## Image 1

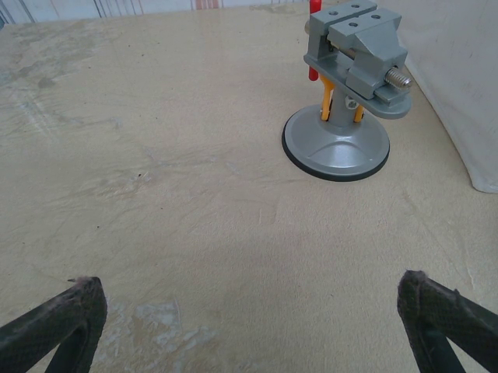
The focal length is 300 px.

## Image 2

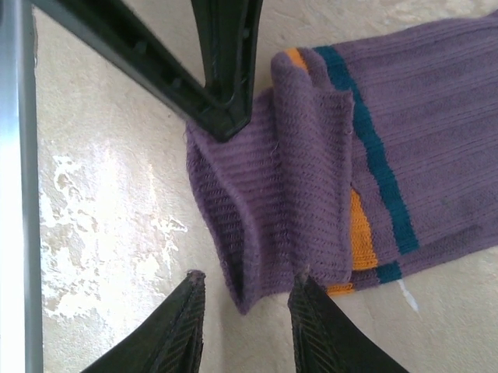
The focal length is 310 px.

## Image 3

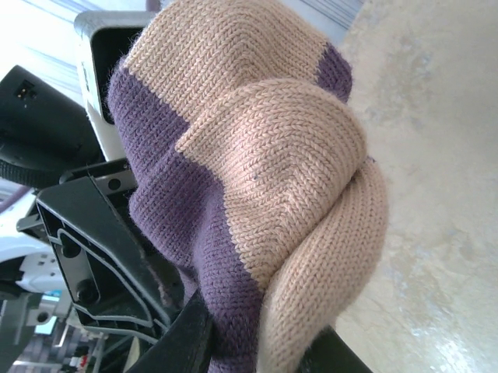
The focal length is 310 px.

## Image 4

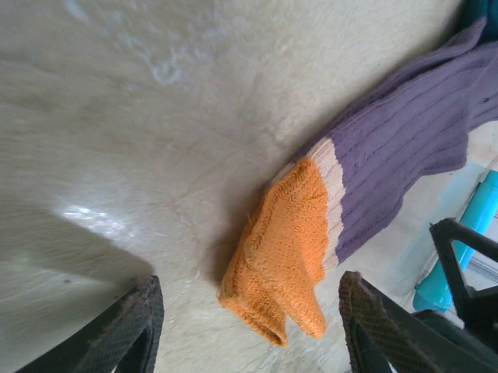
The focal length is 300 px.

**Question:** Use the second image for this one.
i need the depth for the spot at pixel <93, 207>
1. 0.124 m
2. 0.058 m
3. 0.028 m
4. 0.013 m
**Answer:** 1

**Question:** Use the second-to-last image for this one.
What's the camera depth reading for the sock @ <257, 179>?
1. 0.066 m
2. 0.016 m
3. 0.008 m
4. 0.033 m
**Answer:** 1

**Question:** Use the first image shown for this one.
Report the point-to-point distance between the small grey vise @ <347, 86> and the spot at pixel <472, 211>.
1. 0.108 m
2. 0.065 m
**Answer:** 1

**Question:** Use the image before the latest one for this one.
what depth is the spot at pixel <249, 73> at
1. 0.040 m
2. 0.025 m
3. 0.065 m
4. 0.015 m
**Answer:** 3

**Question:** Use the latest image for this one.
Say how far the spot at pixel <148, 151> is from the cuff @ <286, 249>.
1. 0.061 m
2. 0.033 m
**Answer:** 1

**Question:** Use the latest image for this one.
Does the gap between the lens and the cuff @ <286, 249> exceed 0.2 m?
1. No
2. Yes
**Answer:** 1

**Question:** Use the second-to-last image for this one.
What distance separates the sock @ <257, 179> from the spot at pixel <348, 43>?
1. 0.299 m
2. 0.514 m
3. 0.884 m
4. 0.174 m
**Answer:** 2

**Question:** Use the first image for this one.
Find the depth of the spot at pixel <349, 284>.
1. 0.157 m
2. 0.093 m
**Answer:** 1

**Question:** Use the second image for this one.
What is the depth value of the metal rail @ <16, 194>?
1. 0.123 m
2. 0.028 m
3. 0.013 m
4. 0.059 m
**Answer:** 1

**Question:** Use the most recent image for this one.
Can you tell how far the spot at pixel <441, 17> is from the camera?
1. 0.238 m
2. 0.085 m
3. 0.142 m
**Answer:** 3

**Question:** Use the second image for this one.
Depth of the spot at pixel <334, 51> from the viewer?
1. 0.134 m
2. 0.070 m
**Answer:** 1

